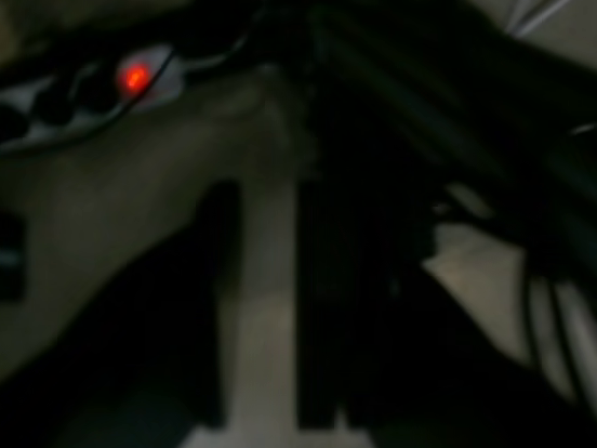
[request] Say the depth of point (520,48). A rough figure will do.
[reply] 325mm.
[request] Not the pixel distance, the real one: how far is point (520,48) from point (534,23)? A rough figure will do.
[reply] 476mm.
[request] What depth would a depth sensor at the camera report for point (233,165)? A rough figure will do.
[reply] 740mm.
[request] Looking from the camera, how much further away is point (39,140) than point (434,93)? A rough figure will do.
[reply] 221mm.
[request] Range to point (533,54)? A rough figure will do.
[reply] 312mm.
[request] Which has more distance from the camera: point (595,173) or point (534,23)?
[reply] Point (534,23).
